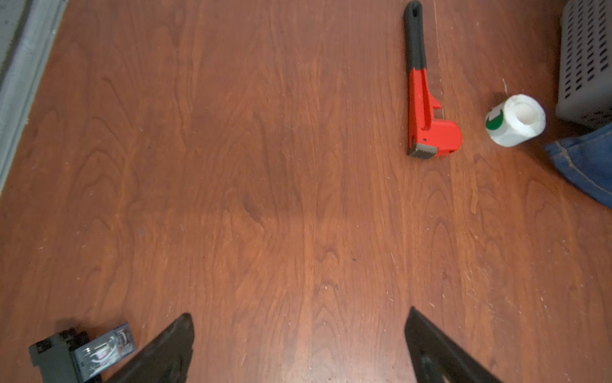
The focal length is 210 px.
Where's the tape roll at (515, 121) relative to the claw, left or right?
1. right
2. left

1.

By how much should the gripper move forward to bring its tips level with the tape roll at (515, 121)?
1. 72.9 centimeters
2. 39.3 centimeters
3. 21.2 centimeters
4. 11.4 centimeters

3.

